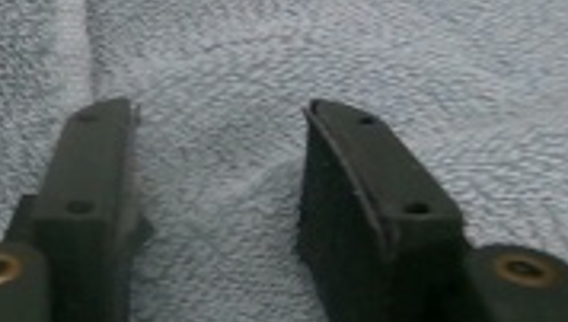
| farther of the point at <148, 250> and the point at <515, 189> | the point at <515, 189> |
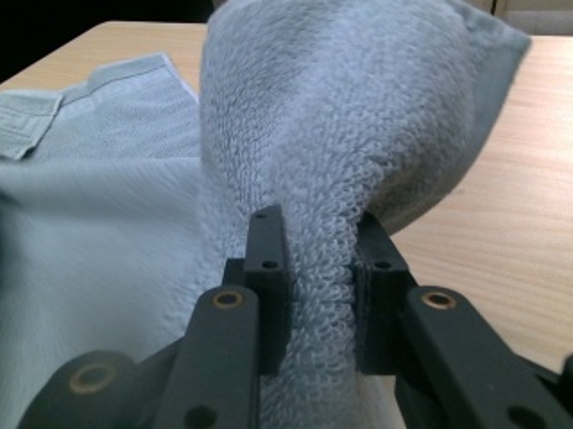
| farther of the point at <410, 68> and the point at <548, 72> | the point at <548, 72> |
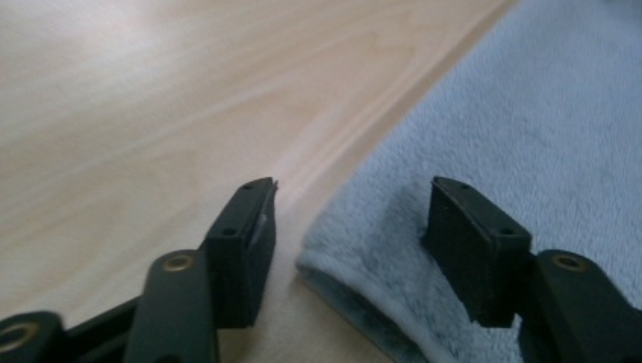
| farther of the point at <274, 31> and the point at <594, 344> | the point at <274, 31> |
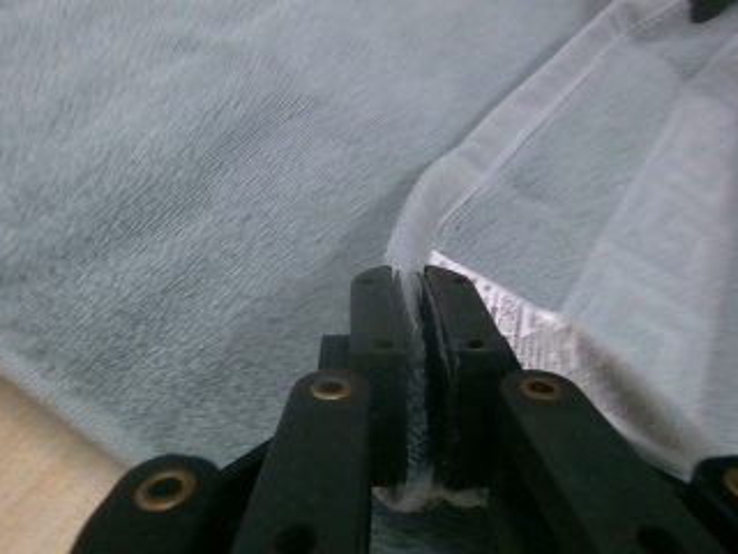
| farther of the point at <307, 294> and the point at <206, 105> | the point at <206, 105> |
